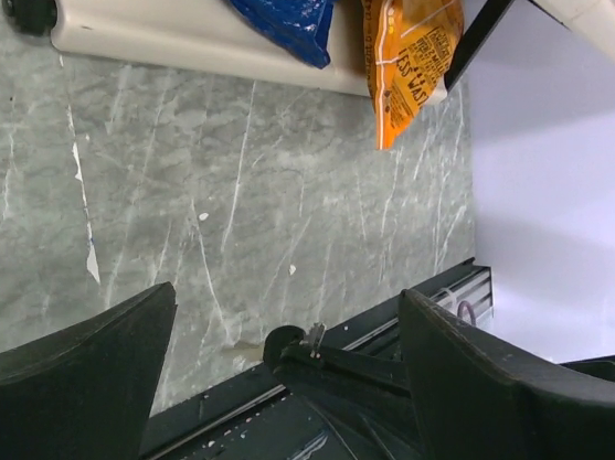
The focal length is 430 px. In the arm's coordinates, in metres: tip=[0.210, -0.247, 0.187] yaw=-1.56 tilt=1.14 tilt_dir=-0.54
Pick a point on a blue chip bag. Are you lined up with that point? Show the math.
Blue chip bag: at (289, 9)
Spot straight below the gripper: (81, 272)
Gap right in the picture ≈ 0.108 m
Gap up in the picture ≈ 0.184 m
Picture right, in the arm's axes = (cos(yaw), sin(yaw)) = (cos(-1.56), sin(-1.56)) = (0.011, -1.000)
Picture up, in the arm's axes = (-sin(yaw), cos(yaw)) = (1.000, 0.011)
Move = gap right × picture right + gap up × picture up = 0.108 × (0.011, -1.000) + 0.184 × (1.000, 0.011) = (0.185, -0.106) m
Goal = tip + move = (0.210, -0.247) + (0.185, -0.106) = (0.395, -0.353) m
Distance to move = √(0.185² + (-0.106)²) = 0.213 m
Lined up (within 0.02 m)? 0.213 ≥ 0.02, so no
